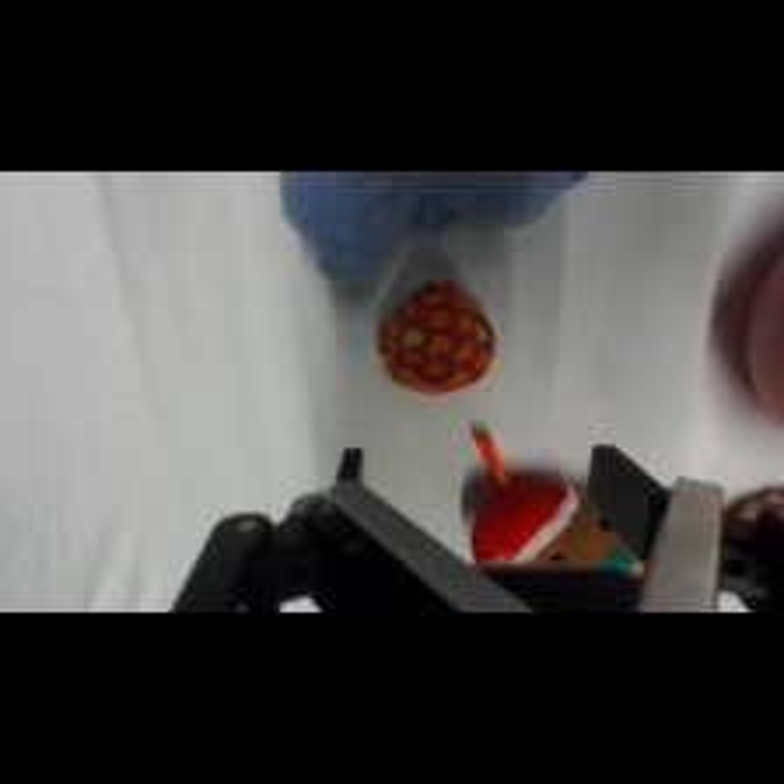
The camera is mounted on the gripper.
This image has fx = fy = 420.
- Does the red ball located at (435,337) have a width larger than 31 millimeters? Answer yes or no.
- Yes
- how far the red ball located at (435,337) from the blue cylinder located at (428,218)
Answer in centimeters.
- 6.2 centimeters
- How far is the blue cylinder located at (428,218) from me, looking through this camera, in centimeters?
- 22.0 centimeters
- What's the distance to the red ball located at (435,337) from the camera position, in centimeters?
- 22.4 centimeters
